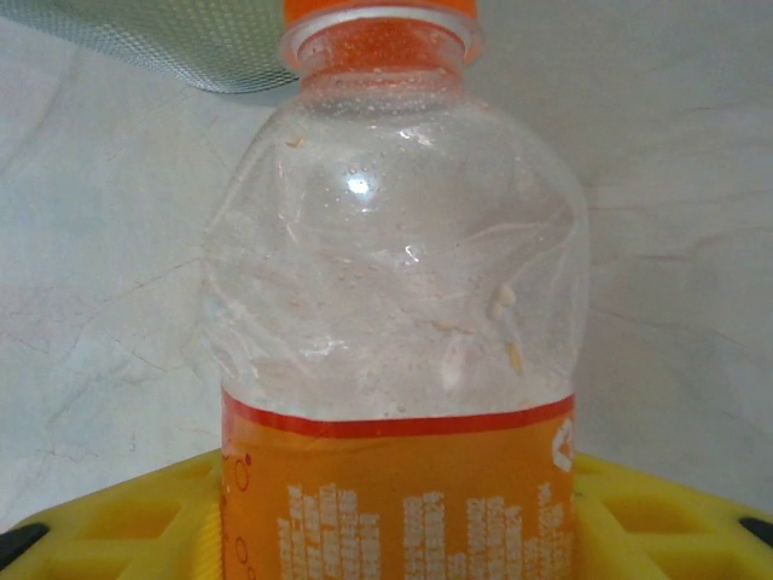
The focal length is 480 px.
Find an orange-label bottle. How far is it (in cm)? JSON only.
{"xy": [452, 498], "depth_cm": 5.7}
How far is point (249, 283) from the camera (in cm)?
7.7
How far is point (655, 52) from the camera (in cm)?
14.2
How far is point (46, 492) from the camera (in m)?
0.32
